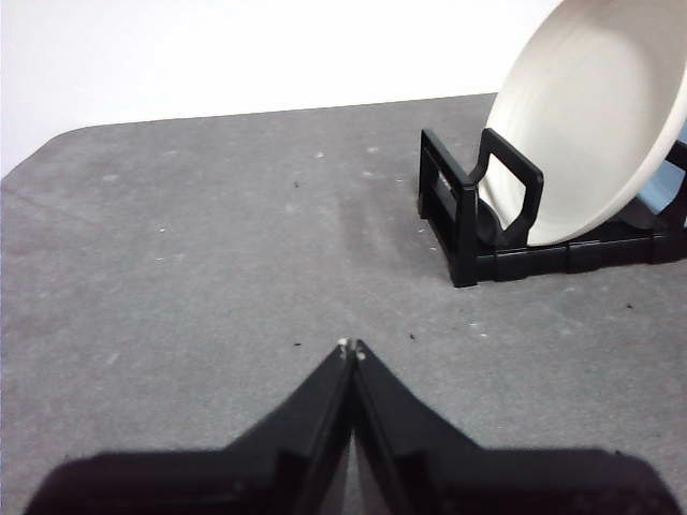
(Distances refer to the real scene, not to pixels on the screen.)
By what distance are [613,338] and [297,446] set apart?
0.279 meters

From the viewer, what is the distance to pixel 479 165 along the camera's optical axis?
43.1 cm

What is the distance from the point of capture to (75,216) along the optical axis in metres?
0.478

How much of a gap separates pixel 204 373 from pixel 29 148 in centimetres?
63.3

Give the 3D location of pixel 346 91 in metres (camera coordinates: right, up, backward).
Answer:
(-0.008, 0.251, -0.734)

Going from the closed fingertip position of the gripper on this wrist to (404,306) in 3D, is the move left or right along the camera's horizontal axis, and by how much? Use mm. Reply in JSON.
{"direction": "right", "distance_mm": 36}

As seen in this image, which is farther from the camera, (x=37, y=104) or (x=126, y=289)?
(x=37, y=104)

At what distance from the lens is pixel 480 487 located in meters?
0.052

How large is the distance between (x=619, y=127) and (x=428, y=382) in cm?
21.5

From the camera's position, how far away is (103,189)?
1.729 feet

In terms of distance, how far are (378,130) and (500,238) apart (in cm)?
32.8

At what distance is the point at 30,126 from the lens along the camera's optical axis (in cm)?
71.5

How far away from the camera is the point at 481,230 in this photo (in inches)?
14.36

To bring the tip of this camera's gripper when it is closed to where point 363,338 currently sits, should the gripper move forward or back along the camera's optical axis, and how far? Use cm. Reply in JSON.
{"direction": "forward", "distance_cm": 18.0}

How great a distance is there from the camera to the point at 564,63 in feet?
1.289

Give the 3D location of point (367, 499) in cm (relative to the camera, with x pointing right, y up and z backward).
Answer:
(0.3, -5.2, -10.5)

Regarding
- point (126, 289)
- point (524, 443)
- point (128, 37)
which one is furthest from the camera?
point (128, 37)

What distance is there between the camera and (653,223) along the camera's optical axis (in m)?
0.359

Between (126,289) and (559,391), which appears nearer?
(559,391)

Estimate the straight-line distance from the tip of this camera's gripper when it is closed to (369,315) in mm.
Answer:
198

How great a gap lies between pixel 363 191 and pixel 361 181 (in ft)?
0.077

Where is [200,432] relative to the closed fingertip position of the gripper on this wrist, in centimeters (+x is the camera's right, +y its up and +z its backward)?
(-8.0, -6.6, -12.6)

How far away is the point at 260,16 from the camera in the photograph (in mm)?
667

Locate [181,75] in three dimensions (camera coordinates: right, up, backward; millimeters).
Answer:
(-242, 261, -700)

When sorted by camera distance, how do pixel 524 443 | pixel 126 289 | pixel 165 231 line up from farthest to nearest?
pixel 165 231, pixel 126 289, pixel 524 443

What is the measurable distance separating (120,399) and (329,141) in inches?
16.34

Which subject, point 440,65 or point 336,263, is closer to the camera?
point 336,263
